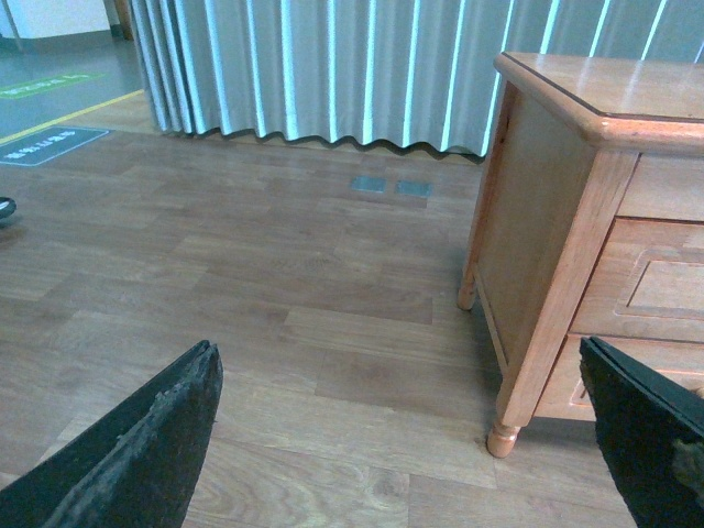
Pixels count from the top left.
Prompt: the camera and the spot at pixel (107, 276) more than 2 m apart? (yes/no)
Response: no

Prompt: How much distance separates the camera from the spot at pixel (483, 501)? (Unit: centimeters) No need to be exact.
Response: ~62 cm

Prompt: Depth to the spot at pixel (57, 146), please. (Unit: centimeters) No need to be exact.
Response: ~188 cm

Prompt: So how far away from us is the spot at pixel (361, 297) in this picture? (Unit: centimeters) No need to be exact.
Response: ~102 cm

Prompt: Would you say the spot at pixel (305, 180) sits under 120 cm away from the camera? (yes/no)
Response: no

